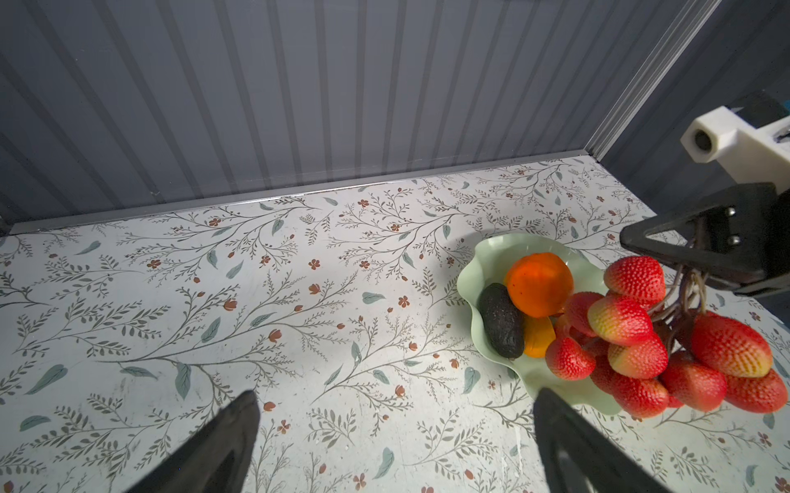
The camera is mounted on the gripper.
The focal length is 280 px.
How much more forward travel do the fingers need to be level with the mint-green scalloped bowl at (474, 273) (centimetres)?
25.0
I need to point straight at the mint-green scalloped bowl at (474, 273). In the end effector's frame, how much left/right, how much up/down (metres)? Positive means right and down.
[+0.109, +0.107]
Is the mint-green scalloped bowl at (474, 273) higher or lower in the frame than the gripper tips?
higher
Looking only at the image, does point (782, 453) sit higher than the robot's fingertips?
no
